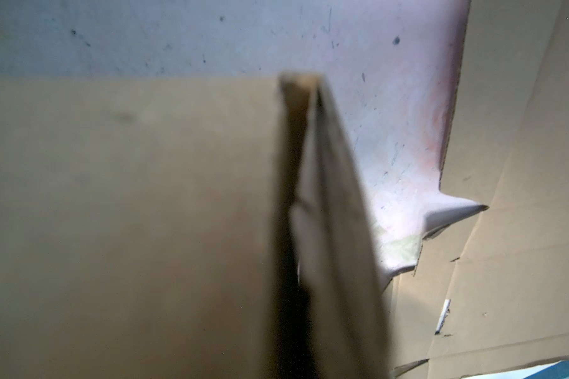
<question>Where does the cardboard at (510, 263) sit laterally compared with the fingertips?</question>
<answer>7.5 in right</answer>
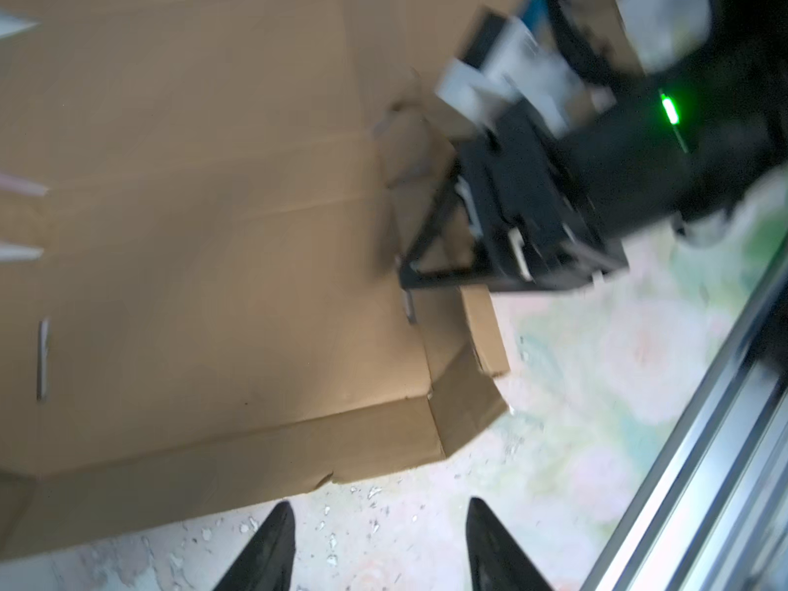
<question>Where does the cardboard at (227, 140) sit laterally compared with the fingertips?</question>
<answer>5.0 in left</answer>
